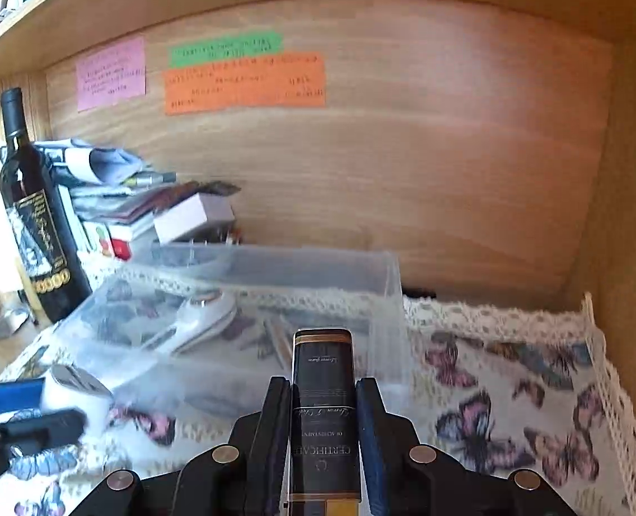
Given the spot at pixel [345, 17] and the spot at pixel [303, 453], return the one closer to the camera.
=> The spot at pixel [303, 453].
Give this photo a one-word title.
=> Shelf
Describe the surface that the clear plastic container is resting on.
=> It rests on a white cloth with a butterfly pattern and a lace edge.
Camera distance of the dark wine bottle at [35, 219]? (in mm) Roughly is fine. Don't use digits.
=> Two hundred seventy-nine millimetres.
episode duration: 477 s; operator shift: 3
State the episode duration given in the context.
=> The episode duration is 477 s.
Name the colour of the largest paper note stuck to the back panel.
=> The largest note is orange.
